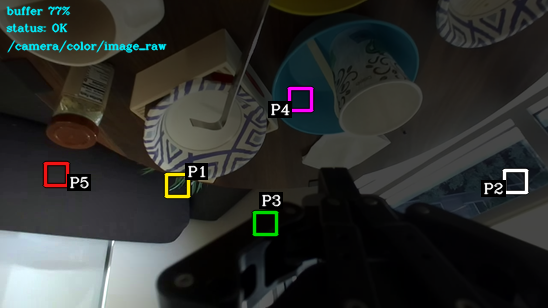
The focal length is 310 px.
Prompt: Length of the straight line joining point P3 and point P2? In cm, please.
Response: 112.6 centimetres

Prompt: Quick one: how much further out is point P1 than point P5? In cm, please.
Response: 27.2 centimetres

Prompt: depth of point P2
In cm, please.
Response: 96.3 centimetres

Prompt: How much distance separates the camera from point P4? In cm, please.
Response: 44.0 centimetres

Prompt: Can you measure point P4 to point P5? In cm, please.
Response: 118.9 centimetres

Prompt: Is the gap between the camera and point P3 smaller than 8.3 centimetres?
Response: nope

